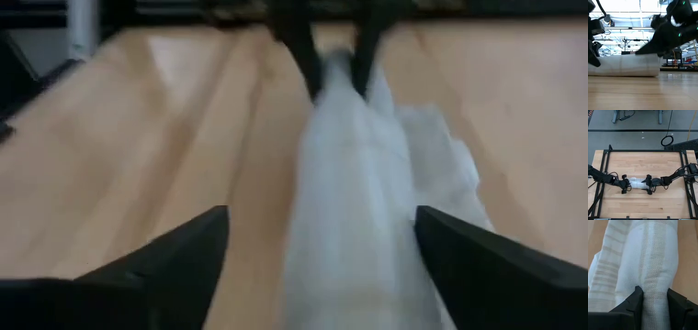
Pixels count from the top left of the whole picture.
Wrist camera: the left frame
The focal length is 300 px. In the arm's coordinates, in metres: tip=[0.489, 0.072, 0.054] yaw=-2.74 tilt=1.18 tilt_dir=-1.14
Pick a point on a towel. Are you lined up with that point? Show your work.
Towel: at (358, 184)
Spot straight below the gripper: (324, 225)
Error right in the image: about 0.015 m
Error up in the image: about 0.018 m
Image right, in the arm's axes = (cos(yaw), sin(yaw)) = (cos(-2.74), sin(-2.74)) = (-0.920, -0.391)
Image up, in the arm's axes = (-sin(yaw), cos(yaw)) = (0.391, -0.920)
Move = error right * image right + error up * image up = 0.015 * (-0.920, -0.391) + 0.018 * (0.391, -0.920) = (-0.007, -0.022) m
Target = tip + move = (0.489, 0.072) + (-0.007, -0.022) = (0.482, 0.050) m
Distance to move = sqrt((-0.007)^2 + (-0.022)^2) = 0.023 m
Lined up (within 0.02 m)? 0.023 >= 0.02, so no
